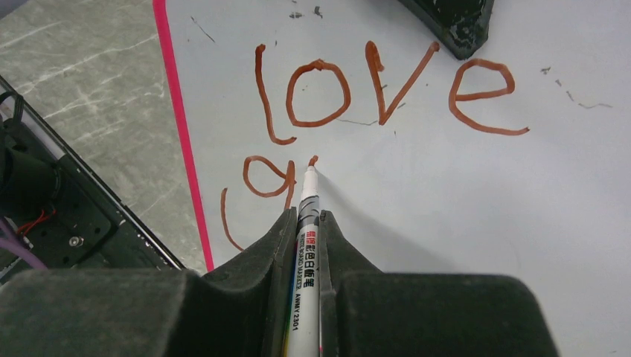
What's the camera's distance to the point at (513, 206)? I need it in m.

I'd estimate 0.192 m.

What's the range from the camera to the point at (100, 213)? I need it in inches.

Roughly 13.7 in from the viewpoint.

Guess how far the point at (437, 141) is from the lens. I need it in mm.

Depth: 173 mm.

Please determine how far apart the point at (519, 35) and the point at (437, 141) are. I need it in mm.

59 mm or so.

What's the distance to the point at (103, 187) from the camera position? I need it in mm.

It's 359 mm away.

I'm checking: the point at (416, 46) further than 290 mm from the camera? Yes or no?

No.

